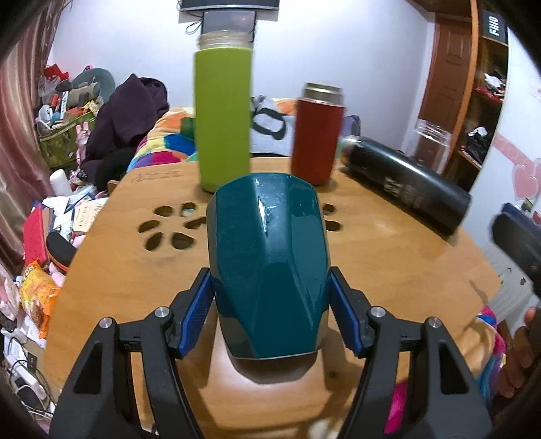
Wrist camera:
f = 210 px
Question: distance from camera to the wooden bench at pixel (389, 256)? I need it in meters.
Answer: 0.177 m

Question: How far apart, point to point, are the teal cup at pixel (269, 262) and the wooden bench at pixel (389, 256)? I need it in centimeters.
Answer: 14.8 cm

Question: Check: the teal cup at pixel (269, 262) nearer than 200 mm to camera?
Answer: yes

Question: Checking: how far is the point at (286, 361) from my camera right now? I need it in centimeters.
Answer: 10.5 cm

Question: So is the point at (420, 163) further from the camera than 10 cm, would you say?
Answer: yes

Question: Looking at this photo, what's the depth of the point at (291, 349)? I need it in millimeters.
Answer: 77 mm

